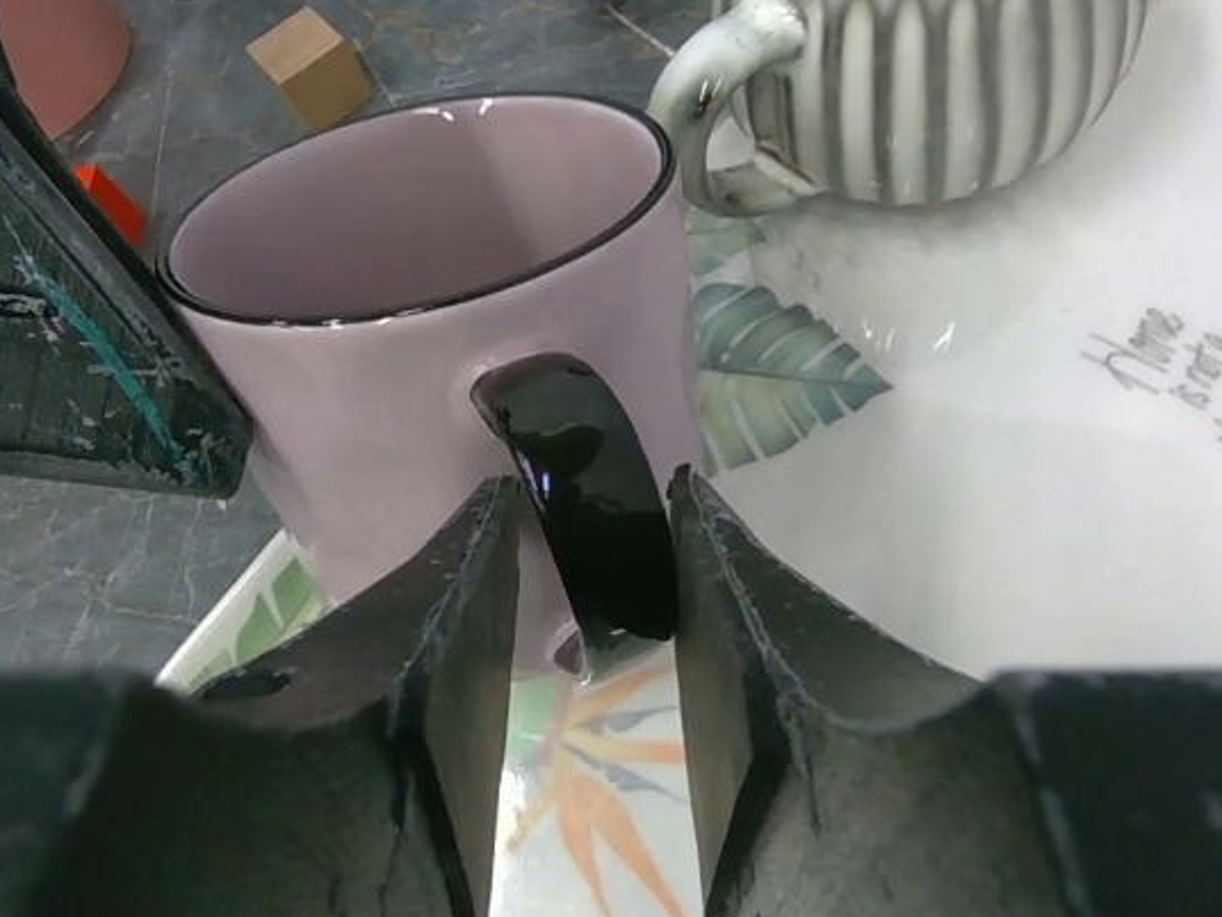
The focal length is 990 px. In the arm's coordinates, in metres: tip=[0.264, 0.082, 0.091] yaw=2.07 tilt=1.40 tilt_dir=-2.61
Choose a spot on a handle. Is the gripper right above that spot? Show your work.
Handle: pixel (584, 487)
Spot straight below the gripper: (593, 494)
Gap right in the picture ≈ 0.003 m
Gap up in the picture ≈ -0.007 m
Picture right, in the arm's axes = (cos(yaw), sin(yaw)) = (cos(2.07), sin(2.07)) = (-0.479, 0.878)
Picture up, in the arm's axes = (-sin(yaw), cos(yaw)) = (-0.878, -0.479)
Move = gap right · picture right + gap up · picture up = 0.003 · (-0.479, 0.878) + (-0.007) · (-0.878, -0.479) = (0.005, 0.006) m
Target = tip + move = (0.264, 0.082) + (0.005, 0.006) = (0.269, 0.088) m
Distance to move = √(0.005² + 0.006²) = 0.008 m
Lined up (within 0.02 m)? 0.008 < 0.02, so yes
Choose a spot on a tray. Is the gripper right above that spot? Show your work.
Tray: pixel (1127, 521)
Spot straight below the gripper: (593, 494)
Gap right in the picture ≈ 0.099 m
Gap up in the picture ≈ 0.018 m (measured parallel to the ground, though from here the point appears below the landing spot)
Picture right, in the arm's axes = (cos(yaw), sin(yaw)) = (cos(2.07), sin(2.07)) = (-0.479, 0.878)
Picture up, in the arm's axes = (-sin(yaw), cos(yaw)) = (-0.878, -0.479)
Move = gap right · picture right + gap up · picture up = 0.099 · (-0.479, 0.878) + 0.018 · (-0.878, -0.479) = (-0.063, 0.078) m
Target = tip + move = (0.264, 0.082) + (-0.063, 0.078) = (0.201, 0.160) m
Distance to move = √((-0.063)² + 0.078²) = 0.100 m
Lined up (within 0.02 m)? 0.100 ≥ 0.02, so no
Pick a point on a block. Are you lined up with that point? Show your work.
Block: pixel (313, 60)
Spot straight below the gripper: (593, 494)
Gap right in the picture ≈ -0.102 m
Gap up in the picture ≈ 0.177 m
Picture right, in the arm's axes = (cos(yaw), sin(yaw)) = (cos(2.07), sin(2.07)) = (-0.479, 0.878)
Picture up, in the arm's axes = (-sin(yaw), cos(yaw)) = (-0.878, -0.479)
Move = gap right · picture right + gap up · picture up = -0.102 · (-0.479, 0.878) + 0.177 · (-0.878, -0.479) = (-0.107, -0.174) m
Target = tip + move = (0.264, 0.082) + (-0.107, -0.174) = (0.157, -0.092) m
Distance to move = √((-0.107)² + (-0.174)²) = 0.204 m
Lined up (within 0.02 m)? 0.204 ≥ 0.02, so no
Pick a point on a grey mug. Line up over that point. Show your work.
Grey mug: pixel (931, 14)
Spot straight below the gripper: (593, 494)
Gap right in the picture ≈ 0.065 m
Gap up in the picture ≈ 0.097 m
Picture right, in the arm's axes = (cos(yaw), sin(yaw)) = (cos(2.07), sin(2.07)) = (-0.479, 0.878)
Picture up, in the arm's axes = (-sin(yaw), cos(yaw)) = (-0.878, -0.479)
Move = gap right · picture right + gap up · picture up = 0.065 · (-0.479, 0.878) + 0.097 · (-0.878, -0.479) = (-0.116, 0.011) m
Target = tip + move = (0.264, 0.082) + (-0.116, 0.011) = (0.148, 0.093) m
Distance to move = √((-0.116)² + 0.011²) = 0.117 m
Lined up before the move (within 0.02 m)? 0.117 ≥ 0.02, so no
